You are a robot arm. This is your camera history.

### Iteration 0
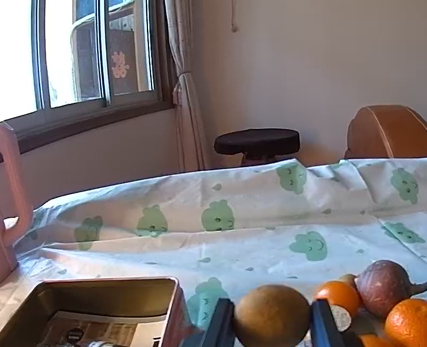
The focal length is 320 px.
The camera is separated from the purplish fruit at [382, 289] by 21 centimetres.
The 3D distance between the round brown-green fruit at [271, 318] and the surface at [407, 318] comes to 15 centimetres.
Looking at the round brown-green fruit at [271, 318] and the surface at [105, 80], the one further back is the surface at [105, 80].
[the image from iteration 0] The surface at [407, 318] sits 18 centimetres from the camera.
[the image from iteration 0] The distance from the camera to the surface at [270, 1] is 232 centimetres.

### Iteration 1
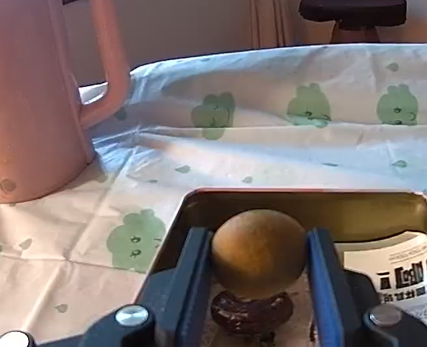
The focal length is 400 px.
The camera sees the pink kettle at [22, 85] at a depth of 32 centimetres.
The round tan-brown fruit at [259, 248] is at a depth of 11 centimetres.

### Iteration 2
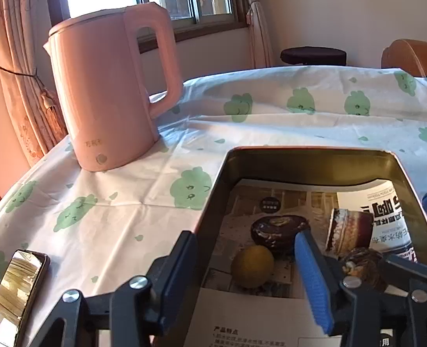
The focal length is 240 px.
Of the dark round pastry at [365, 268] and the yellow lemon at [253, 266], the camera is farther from the yellow lemon.
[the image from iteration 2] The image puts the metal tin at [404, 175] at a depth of 14 centimetres.
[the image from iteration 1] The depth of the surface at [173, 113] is 41 centimetres.
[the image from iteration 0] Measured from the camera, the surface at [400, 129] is 125 centimetres away.
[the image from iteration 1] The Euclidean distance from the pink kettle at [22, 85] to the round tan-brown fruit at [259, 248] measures 29 centimetres.
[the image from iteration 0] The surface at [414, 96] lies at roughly 213 centimetres from the camera.
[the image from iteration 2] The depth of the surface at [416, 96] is 28 centimetres.
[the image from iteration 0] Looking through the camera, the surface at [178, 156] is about 249 centimetres away.
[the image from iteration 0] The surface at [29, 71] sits 132 centimetres from the camera.
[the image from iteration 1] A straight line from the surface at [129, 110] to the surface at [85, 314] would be 25 centimetres long.
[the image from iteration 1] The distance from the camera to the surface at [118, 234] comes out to 29 centimetres.
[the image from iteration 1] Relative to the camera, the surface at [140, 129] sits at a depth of 41 centimetres.
